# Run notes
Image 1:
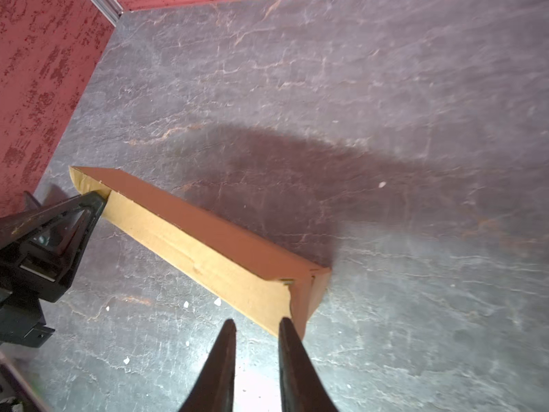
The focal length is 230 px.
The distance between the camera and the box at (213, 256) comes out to fifteen centimetres.
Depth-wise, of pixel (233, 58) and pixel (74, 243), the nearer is pixel (74, 243).
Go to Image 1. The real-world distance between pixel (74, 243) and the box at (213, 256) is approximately fifteen centimetres.
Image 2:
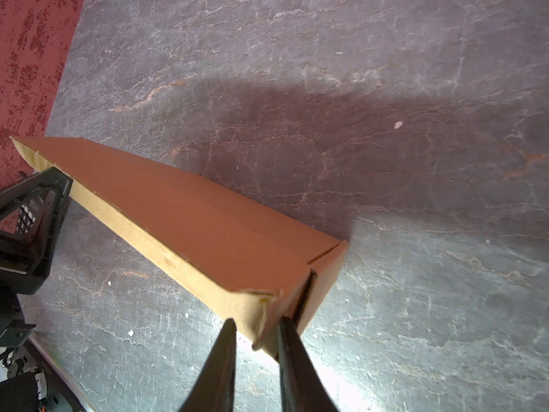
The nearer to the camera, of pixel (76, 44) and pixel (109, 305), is pixel (109, 305).
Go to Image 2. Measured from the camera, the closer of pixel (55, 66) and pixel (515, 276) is pixel (515, 276).
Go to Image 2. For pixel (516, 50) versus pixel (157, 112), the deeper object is pixel (157, 112).
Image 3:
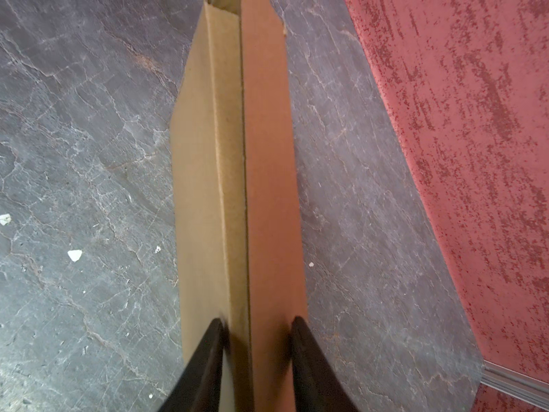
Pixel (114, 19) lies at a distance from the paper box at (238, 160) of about twenty-two centimetres.
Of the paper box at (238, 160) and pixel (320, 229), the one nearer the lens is the paper box at (238, 160).
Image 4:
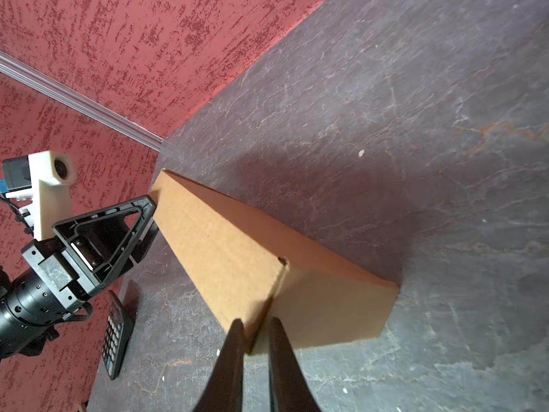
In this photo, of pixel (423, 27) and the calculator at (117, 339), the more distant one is the calculator at (117, 339).
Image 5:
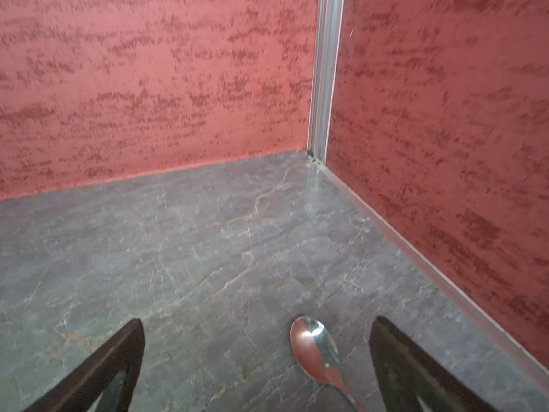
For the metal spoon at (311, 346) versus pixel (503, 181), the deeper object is pixel (503, 181).
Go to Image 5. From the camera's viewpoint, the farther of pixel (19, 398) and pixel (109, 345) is pixel (19, 398).
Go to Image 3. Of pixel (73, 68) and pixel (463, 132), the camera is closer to pixel (73, 68).
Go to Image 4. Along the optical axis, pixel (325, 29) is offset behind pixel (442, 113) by fourteen centimetres.
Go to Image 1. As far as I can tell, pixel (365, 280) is twenty-six centimetres from the camera.
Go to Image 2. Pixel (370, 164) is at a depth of twenty-three centimetres.
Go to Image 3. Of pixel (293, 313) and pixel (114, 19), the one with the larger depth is pixel (114, 19).
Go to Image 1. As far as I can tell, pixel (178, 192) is thirty-six centimetres from the camera.
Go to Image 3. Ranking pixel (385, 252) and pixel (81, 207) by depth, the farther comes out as pixel (385, 252).
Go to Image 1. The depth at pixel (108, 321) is thirty-three centimetres.
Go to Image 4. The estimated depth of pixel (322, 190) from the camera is twenty-seven centimetres.
